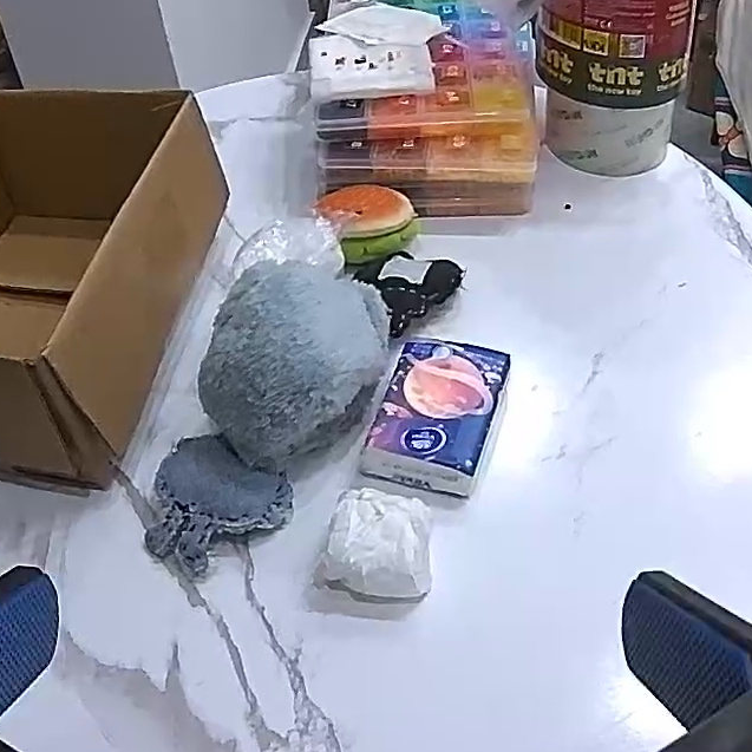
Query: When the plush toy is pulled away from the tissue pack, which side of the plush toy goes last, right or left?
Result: right
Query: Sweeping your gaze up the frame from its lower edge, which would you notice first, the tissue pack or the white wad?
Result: the white wad
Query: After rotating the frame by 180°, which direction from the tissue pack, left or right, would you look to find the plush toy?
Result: right
